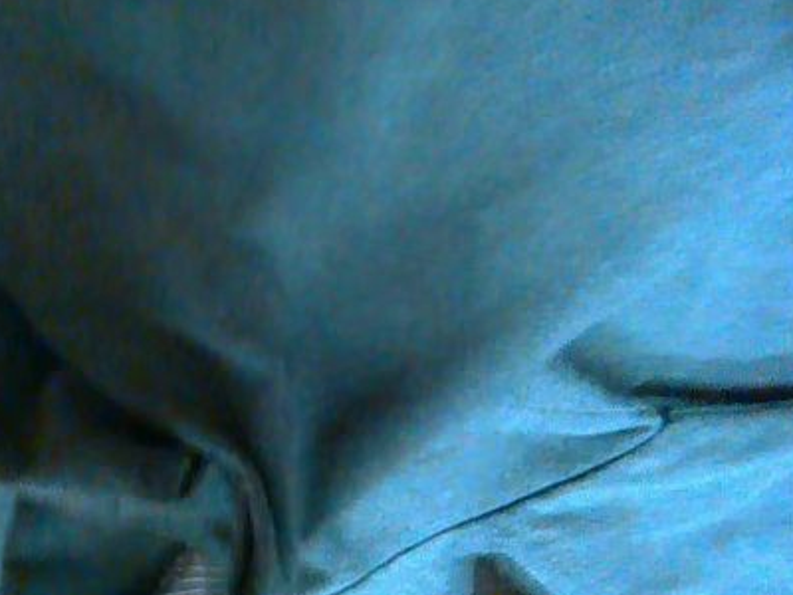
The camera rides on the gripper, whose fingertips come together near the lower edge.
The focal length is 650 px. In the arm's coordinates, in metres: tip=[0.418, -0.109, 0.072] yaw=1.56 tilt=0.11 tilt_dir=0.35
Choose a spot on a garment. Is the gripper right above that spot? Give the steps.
Garment: at (361, 288)
Going straight down, the gripper lands at: (325, 345)
Gap right in the picture ~ 0.008 m
Gap up in the picture ~ 0.014 m
Picture right, in the arm's axes = (cos(yaw), sin(yaw)) = (cos(1.56), sin(1.56)) = (0.011, 1.000)
Picture up, in the arm's axes = (-sin(yaw), cos(yaw)) = (-1.000, 0.011)
Move = gap right * picture right + gap up * picture up = 0.008 * (0.011, 1.000) + 0.014 * (-1.000, 0.011) = (-0.014, 0.008) m
Target = tip + move = (0.418, -0.109) + (-0.014, 0.008) = (0.404, -0.101) m
Length of the move = sqrt((-0.014)**2 + 0.008**2) = 0.016 m
Lined up (within 0.02 m)? 0.016 < 0.02, so yes
